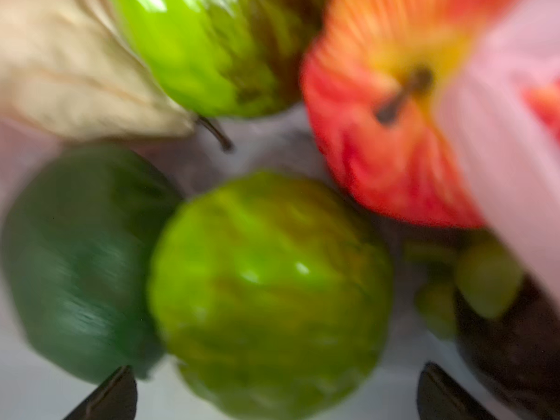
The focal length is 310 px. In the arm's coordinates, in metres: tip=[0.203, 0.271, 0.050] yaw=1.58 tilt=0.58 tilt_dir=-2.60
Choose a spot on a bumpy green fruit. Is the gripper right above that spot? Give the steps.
Bumpy green fruit: at (267, 295)
Going straight down, the gripper lands at: (270, 383)
Gap right in the picture ≈ 0.006 m
Gap up in the picture ≈ 0.030 m
Picture right, in the arm's axes = (cos(yaw), sin(yaw)) = (cos(1.58), sin(1.58)) = (-0.009, 1.000)
Picture up, in the arm's axes = (-sin(yaw), cos(yaw)) = (-1.000, -0.009)
Move = gap right × picture right + gap up × picture up = 0.006 × (-0.009, 1.000) + 0.030 × (-1.000, -0.009) = (-0.030, 0.006) m
Goal = tip + move = (0.203, 0.271) + (-0.030, 0.006) = (0.173, 0.277) m
Distance to move = √((-0.030)² + 0.006²) = 0.031 m
Lined up (within 0.02 m)? 0.031 ≥ 0.02, so no
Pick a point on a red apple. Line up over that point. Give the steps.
Red apple: at (388, 127)
Going straight down, the gripper lands at: (270, 383)
Gap right in the picture ≈ 0.033 m
Gap up in the picture ≈ 0.065 m
Picture right, in the arm's axes = (cos(yaw), sin(yaw)) = (cos(1.58), sin(1.58)) = (-0.009, 1.000)
Picture up, in the arm's axes = (-sin(yaw), cos(yaw)) = (-1.000, -0.009)
Move = gap right × picture right + gap up × picture up = 0.033 × (-0.009, 1.000) + 0.065 × (-1.000, -0.009) = (-0.065, 0.032) m
Goal = tip + move = (0.203, 0.271) + (-0.065, 0.032) = (0.138, 0.303) m
Distance to move = √((-0.065)² + 0.032²) = 0.072 m
Lined up before moving (within 0.02 m)? 0.072 ≥ 0.02, so no
